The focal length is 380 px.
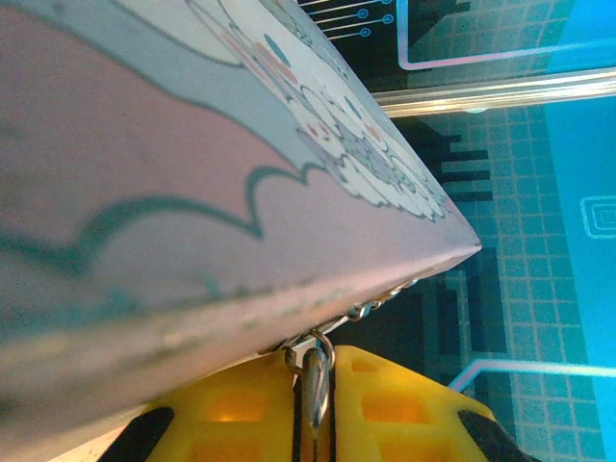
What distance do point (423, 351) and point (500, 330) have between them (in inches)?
5.02

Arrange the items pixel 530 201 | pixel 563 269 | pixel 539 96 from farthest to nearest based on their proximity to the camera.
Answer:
1. pixel 539 96
2. pixel 530 201
3. pixel 563 269

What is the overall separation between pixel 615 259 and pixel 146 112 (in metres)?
0.752

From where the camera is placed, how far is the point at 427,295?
2.128 ft

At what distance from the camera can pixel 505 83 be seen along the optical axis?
0.719m

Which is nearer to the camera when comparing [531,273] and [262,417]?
[262,417]

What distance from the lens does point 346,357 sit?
0.082m

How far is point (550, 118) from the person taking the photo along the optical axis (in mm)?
701

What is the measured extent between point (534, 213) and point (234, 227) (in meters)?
0.723

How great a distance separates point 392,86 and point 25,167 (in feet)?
2.617

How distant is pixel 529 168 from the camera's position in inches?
26.80

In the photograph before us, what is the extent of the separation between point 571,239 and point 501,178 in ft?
0.503

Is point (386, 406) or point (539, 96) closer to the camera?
point (386, 406)

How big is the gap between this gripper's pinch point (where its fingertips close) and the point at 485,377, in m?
0.598

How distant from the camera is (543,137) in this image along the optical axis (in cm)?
69.4

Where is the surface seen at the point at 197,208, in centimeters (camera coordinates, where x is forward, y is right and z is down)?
(5.3, -1.6, -0.3)

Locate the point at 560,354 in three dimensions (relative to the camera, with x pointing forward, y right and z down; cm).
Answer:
(56.9, 38.8, 19.1)

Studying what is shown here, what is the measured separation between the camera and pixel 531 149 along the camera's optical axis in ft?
2.269

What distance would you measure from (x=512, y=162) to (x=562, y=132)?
10.7 centimetres

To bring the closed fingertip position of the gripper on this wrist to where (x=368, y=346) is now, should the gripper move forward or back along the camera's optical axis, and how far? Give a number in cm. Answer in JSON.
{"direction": "forward", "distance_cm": 55.0}

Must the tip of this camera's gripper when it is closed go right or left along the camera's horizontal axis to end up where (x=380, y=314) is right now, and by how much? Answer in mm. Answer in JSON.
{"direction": "right", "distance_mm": 126}

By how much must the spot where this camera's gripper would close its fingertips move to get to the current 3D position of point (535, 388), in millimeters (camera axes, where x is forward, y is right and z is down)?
(470, 344, 206)

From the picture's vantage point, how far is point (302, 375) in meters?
0.072

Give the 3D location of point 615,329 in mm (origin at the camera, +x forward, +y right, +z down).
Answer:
(563, 467, 151)

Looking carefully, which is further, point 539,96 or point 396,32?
point 539,96

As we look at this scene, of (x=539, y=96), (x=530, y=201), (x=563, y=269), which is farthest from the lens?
(x=539, y=96)

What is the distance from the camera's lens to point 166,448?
53 millimetres
